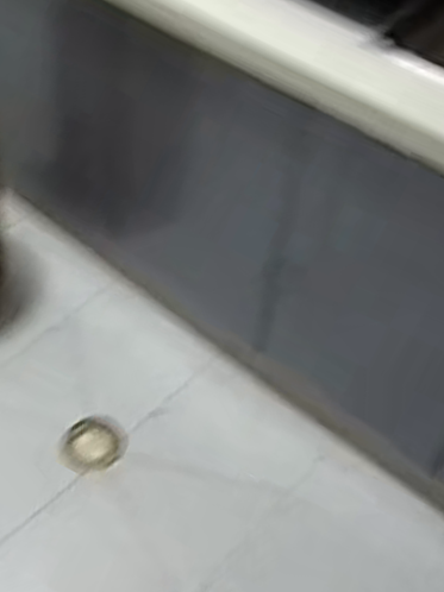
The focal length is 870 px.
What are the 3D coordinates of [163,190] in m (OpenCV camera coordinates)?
(-0.132, -0.237, 1.953)

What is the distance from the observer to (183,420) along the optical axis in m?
1.837

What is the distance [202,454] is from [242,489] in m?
0.111

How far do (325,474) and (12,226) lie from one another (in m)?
0.907

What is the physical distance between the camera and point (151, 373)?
1.899 metres

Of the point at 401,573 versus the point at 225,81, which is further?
the point at 225,81

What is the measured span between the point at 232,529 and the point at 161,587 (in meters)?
0.176

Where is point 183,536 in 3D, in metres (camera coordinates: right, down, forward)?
(-0.073, 0.439, 1.638)

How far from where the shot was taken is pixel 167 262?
1.970 meters

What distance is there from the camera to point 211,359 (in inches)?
75.81

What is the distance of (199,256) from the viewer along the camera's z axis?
1915mm

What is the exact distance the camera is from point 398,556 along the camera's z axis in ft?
5.404

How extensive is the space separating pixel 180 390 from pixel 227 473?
217 mm

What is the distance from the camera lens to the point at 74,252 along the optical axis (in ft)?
6.734

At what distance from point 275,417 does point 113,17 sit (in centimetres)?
91.5

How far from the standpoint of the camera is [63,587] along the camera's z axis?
154.3 cm

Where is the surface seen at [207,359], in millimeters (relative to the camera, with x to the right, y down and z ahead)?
(-34, 137, 1925)

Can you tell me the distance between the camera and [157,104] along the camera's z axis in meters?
1.890

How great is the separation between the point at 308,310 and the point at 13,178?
2.691 ft
